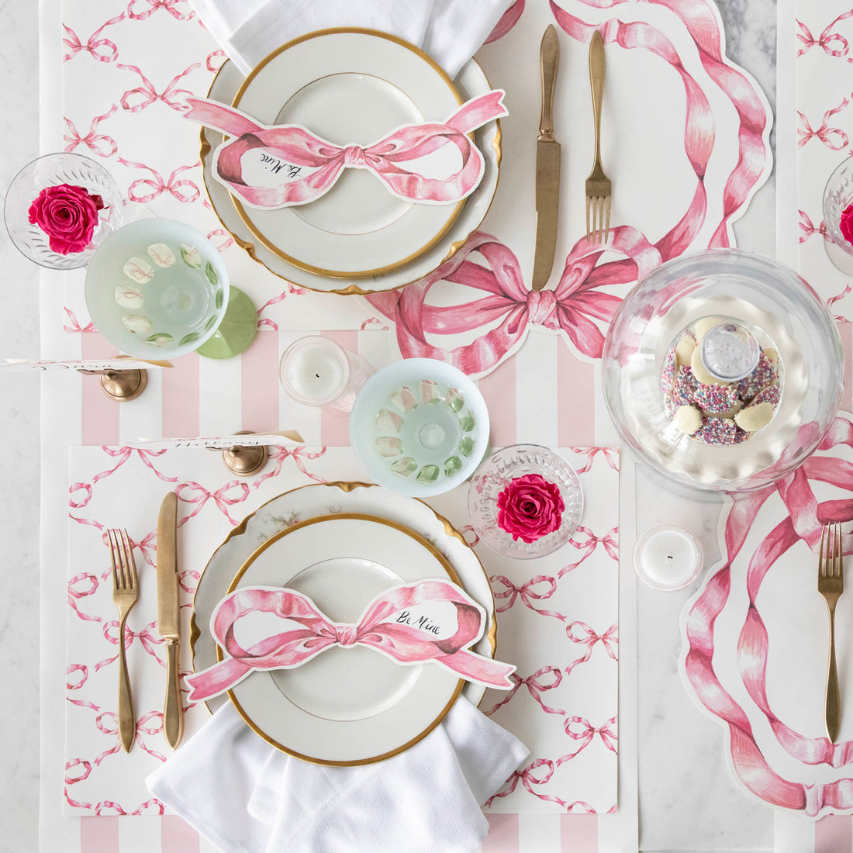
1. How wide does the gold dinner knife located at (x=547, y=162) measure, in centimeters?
roughly 1.7 centimeters
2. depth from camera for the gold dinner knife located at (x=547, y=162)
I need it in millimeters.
roughly 925 millimeters
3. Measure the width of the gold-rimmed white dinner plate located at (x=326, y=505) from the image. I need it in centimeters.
roughly 23.1 centimeters
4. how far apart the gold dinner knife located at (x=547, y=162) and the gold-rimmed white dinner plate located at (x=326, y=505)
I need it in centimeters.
roughly 33.8 centimeters
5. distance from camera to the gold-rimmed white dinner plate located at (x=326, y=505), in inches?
roughly 36.1 inches
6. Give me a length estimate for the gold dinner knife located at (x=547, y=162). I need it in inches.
roughly 8.5 inches
